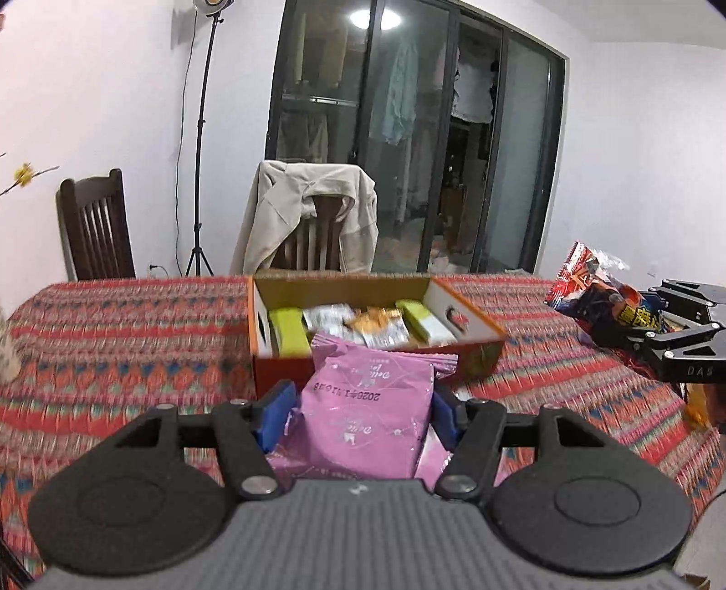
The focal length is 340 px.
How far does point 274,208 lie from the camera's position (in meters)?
1.26

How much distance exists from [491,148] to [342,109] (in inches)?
45.50

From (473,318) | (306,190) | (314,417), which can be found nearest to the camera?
(314,417)

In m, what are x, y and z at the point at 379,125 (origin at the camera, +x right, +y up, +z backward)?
(0.113, 1.139, -2.088)

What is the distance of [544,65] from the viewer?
6.851 feet

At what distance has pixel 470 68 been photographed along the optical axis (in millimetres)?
2504

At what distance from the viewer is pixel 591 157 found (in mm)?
2211

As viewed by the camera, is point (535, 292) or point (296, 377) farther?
point (535, 292)

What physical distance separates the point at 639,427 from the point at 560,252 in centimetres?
266.3

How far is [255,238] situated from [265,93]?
1000 millimetres

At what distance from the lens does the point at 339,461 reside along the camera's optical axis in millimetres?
108

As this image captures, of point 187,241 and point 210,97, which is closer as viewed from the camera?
point 210,97

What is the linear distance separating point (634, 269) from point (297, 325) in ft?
9.12

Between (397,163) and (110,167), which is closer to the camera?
(110,167)

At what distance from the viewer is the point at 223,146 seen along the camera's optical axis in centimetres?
159.8

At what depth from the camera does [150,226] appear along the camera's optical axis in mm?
1285

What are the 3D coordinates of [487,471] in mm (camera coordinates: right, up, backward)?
(27, -38, -63)

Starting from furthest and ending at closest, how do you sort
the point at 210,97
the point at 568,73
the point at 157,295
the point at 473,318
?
the point at 568,73
the point at 210,97
the point at 157,295
the point at 473,318

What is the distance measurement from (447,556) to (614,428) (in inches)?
18.75

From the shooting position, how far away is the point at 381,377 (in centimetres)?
13.9

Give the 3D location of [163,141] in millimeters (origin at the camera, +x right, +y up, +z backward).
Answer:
(-935, 727, -1275)

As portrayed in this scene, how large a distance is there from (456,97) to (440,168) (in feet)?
3.48

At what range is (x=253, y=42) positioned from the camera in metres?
1.44
